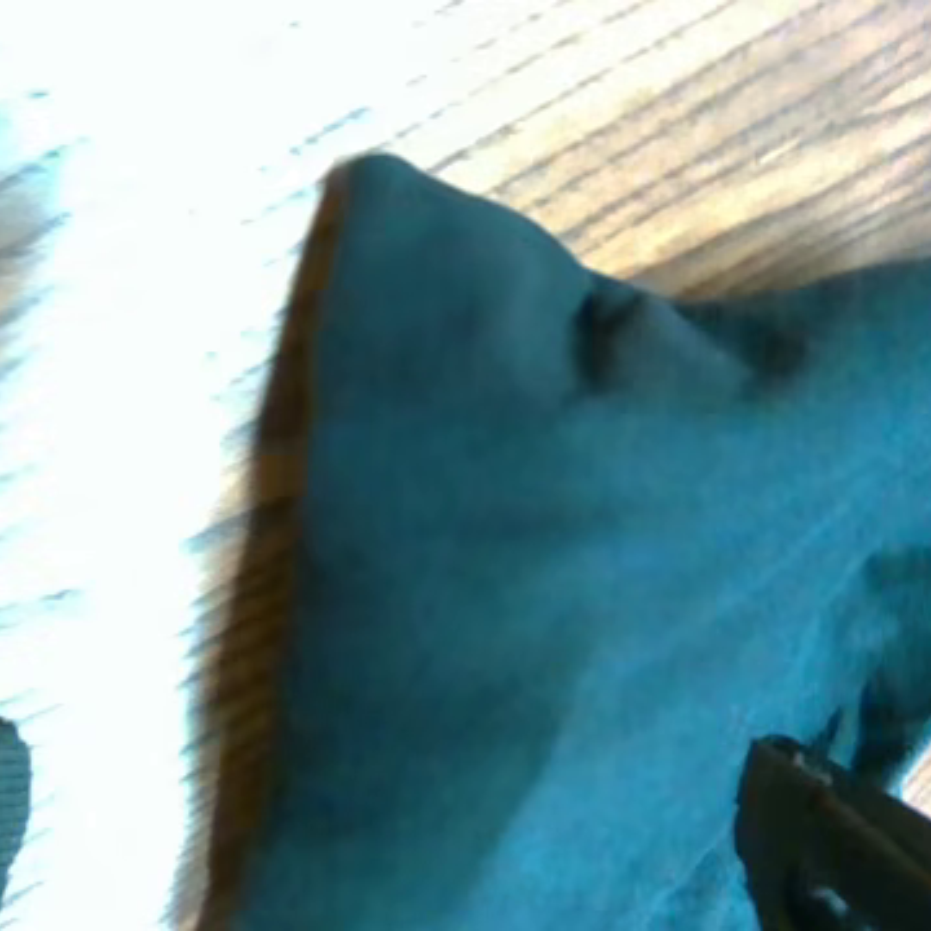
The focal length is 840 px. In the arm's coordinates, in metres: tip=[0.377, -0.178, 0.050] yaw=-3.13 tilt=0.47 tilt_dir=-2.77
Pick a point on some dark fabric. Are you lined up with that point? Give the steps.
Dark fabric: at (681, 518)
Where the gripper would land: (239, 573)
Offset right in the image ≈ 0.088 m
Offset up in the image ≈ 0.000 m
Image right, in the arm's axes = (cos(yaw), sin(yaw)) = (cos(-3.13), sin(-3.13)) = (-1.000, -0.012)
Image up, in the arm's axes = (-sin(yaw), cos(yaw)) = (0.012, -1.000)
Move = offset right × image right + offset up × image up = 0.088 × (-1.000, -0.012) + 0.000 × (0.012, -1.000) = (-0.088, -0.001) m
New position = tip + move = (0.377, -0.178) + (-0.088, -0.001) = (0.289, -0.179) m
Length of the move = √((-0.088)² + (-0.001)²) = 0.088 m
Lined up (within 0.02 m)? 0.088 ≥ 0.02, so no
